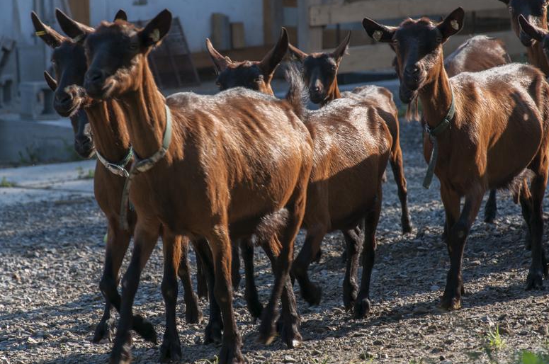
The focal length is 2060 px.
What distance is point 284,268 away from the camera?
1257 cm

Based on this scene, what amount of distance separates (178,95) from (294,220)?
3.71ft

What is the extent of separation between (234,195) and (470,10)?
1924 cm

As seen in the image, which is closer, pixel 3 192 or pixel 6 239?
pixel 6 239

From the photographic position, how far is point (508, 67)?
16.6 m

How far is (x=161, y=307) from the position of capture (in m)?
14.9

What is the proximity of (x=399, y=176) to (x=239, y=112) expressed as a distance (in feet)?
18.4

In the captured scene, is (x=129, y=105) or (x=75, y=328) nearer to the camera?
(x=129, y=105)

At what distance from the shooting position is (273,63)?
15.5 m

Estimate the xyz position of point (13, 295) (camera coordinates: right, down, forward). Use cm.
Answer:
(-202, 88, 1593)

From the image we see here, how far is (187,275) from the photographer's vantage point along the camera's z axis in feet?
45.7

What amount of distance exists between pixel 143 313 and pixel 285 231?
232cm

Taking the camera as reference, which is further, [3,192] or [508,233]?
[3,192]

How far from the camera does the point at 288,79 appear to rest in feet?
47.2

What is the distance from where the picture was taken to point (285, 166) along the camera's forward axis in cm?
1242

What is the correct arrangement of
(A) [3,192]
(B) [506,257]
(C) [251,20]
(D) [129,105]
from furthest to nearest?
(C) [251,20] > (A) [3,192] > (B) [506,257] > (D) [129,105]

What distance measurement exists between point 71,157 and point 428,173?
1531 centimetres

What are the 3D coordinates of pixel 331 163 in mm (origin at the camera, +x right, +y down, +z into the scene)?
(383, -120, 13719)

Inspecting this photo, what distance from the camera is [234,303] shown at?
15.1 m

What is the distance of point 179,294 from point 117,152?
4233mm

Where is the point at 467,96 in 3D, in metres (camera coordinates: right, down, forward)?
(1.36, -0.60, 14.49)

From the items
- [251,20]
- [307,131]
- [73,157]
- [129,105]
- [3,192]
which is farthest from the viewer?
[251,20]

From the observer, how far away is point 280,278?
12.5 metres
